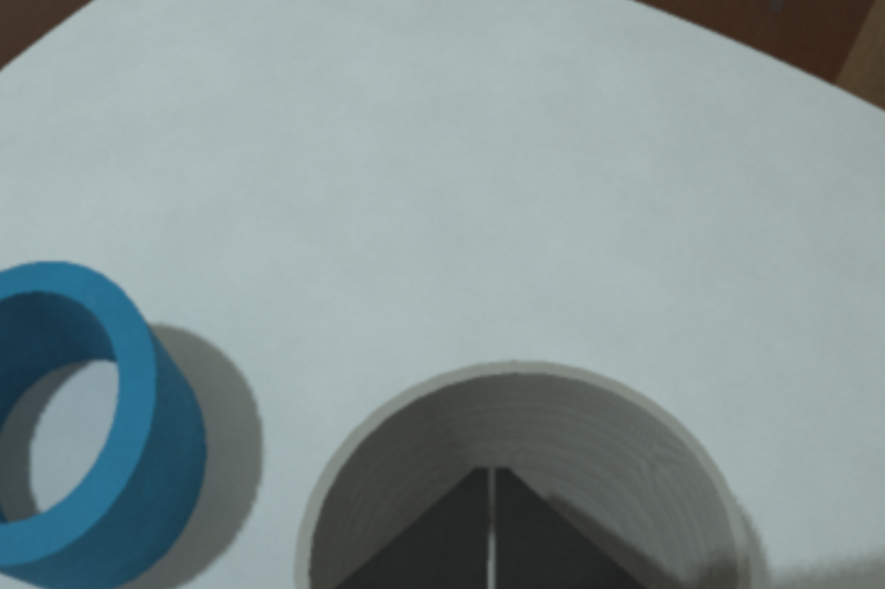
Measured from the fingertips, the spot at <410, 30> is 25.9 centimetres away.
